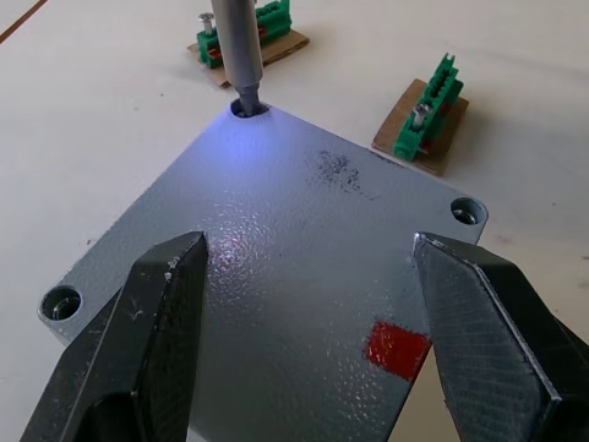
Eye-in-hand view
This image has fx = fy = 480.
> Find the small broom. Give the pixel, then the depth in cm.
No small broom visible.
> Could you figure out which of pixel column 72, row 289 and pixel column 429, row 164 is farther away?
Pixel column 429, row 164.
